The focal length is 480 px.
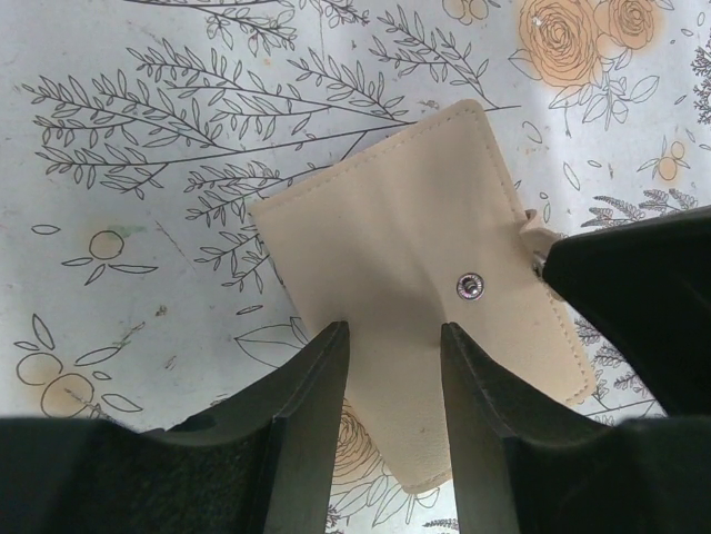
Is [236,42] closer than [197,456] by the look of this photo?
No

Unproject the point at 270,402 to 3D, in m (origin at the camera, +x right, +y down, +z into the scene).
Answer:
(-0.015, 0.024, 0.086)

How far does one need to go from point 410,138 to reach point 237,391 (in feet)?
0.305

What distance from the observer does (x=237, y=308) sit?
148 millimetres

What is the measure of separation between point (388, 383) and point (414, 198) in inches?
2.32

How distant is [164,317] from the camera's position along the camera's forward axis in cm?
14.3

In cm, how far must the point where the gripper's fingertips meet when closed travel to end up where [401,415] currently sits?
2.9

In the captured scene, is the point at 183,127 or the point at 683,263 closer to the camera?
the point at 683,263

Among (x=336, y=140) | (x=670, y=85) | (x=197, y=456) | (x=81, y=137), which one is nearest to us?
(x=197, y=456)

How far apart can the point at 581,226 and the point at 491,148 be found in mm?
68

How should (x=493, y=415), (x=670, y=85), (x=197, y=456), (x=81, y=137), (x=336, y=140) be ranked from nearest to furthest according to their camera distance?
(x=197, y=456) < (x=493, y=415) < (x=81, y=137) < (x=336, y=140) < (x=670, y=85)

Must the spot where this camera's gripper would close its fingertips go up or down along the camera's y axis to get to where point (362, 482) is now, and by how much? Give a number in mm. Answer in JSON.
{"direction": "down", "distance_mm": 52}

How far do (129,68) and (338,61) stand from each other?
2.42 inches

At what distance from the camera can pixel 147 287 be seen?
0.465 feet

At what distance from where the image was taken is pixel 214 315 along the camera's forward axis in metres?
0.147

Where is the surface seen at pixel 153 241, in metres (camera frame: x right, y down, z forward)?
(-0.057, -0.007, 0.142)

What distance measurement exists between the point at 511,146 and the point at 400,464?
0.121m

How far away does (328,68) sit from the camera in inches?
6.18

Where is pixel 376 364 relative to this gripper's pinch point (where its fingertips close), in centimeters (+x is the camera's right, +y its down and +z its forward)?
(-0.6, 1.1, 0.3)

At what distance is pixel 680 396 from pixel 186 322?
12.9 centimetres

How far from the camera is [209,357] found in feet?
0.480

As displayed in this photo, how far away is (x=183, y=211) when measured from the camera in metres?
0.145

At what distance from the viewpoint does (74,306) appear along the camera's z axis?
13.7 centimetres

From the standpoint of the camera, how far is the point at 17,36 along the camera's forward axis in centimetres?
13.3

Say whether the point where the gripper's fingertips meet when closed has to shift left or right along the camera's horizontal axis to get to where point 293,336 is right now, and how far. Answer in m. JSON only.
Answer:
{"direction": "left", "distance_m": 0.032}

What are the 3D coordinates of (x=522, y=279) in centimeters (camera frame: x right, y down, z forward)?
(5.4, 0.4, 15.0)

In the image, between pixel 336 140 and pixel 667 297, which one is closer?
pixel 667 297
